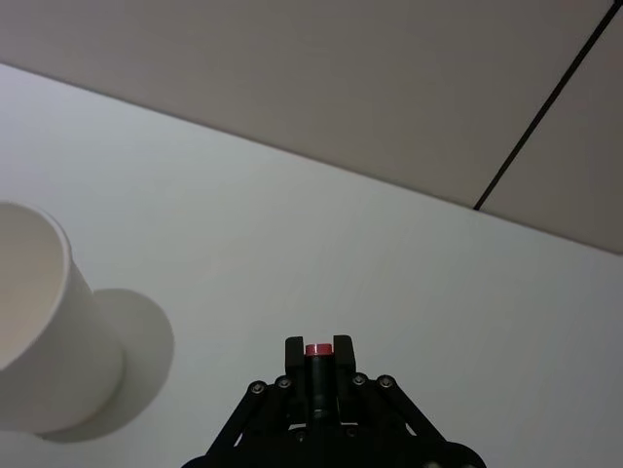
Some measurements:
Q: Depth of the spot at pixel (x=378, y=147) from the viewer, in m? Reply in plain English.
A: From the lens, the spot at pixel (x=378, y=147) is about 0.321 meters away.
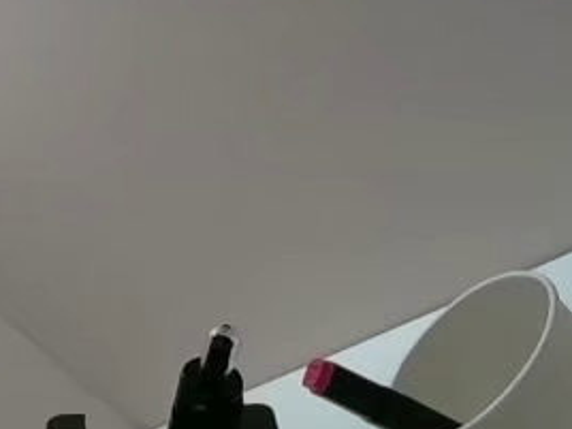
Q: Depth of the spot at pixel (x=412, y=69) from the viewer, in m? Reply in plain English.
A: From the lens, the spot at pixel (x=412, y=69) is about 0.541 meters away.
